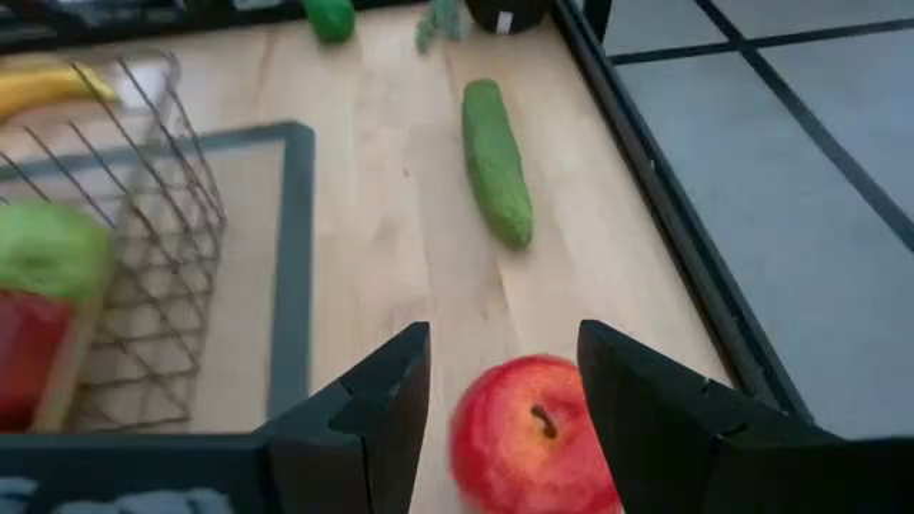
Ignore everything else; how wide is the fruit seen at (490, 147)?
Answer: 1.5 in.
Looking at this photo, is the stem or the fruit seen at (490, 147) farther from where the picture was taken?
Answer: The fruit.
What's the distance from my viewpoint to the red apple seen at (529, 463)?
Answer: 6.7 in.
how far away is the fruit seen at (490, 147) from the red apple seen at (529, 463)
Answer: 8.7 in.
